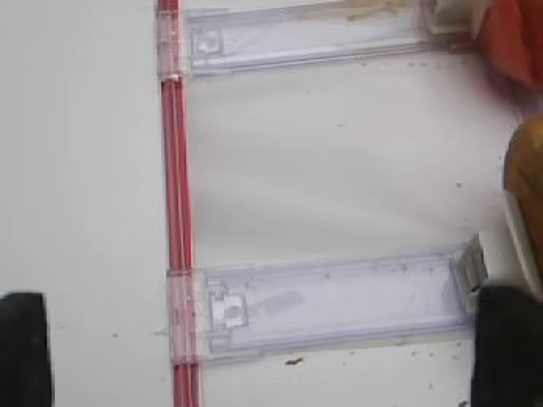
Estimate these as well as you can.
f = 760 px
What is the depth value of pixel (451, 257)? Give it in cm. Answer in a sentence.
Along the camera's viewing axis, pixel (451, 257) is 33.0 cm out.
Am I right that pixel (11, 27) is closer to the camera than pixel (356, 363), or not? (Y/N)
N.
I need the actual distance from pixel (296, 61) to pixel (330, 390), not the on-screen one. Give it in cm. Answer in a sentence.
The segment joining pixel (296, 61) and pixel (330, 390) has a length of 15.6 cm.
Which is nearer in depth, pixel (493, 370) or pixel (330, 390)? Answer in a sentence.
In this photo, of pixel (493, 370) and pixel (330, 390), the one closer to the camera is pixel (493, 370).
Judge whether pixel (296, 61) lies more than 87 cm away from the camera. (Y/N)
N.
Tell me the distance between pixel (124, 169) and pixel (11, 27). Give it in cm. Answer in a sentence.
The distance of pixel (124, 169) from pixel (11, 27) is about 10.3 cm.
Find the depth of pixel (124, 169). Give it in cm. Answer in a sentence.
Pixel (124, 169) lies at roughly 35.2 cm from the camera.
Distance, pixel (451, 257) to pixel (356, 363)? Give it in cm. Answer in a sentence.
The estimated distance from pixel (356, 363) to pixel (451, 257) is 6.1 cm.
